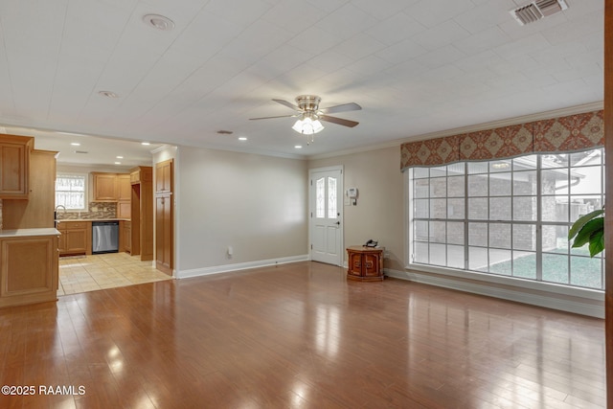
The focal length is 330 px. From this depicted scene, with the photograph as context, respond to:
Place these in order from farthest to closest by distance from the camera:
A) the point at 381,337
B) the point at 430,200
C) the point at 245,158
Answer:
1. the point at 245,158
2. the point at 430,200
3. the point at 381,337

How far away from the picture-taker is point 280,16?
2076 millimetres

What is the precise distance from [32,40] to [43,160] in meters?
4.64

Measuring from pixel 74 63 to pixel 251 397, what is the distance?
9.63 feet

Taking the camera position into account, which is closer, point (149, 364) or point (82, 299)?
point (149, 364)

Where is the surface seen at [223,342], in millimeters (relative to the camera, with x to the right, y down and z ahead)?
(-797, 1326, 3203)

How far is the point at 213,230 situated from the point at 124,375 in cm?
392

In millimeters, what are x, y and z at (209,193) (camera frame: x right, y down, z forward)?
(-1845, -218, 6320)

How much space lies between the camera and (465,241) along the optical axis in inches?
203

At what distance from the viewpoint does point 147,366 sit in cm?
271

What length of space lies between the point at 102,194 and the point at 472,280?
30.3 feet

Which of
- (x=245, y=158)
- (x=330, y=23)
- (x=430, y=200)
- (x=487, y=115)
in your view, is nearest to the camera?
(x=330, y=23)

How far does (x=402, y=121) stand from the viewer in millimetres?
4613

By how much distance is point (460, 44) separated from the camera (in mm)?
2455

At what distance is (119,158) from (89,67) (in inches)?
231

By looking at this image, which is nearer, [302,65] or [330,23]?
[330,23]

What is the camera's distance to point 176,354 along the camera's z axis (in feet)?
9.61

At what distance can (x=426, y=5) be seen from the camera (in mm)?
1975

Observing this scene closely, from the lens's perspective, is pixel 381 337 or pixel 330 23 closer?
pixel 330 23

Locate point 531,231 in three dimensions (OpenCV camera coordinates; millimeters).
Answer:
(3039, 363, 4508)

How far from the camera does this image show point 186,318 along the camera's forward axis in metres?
3.88

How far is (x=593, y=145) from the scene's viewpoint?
152 inches

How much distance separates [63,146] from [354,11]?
6.62 metres
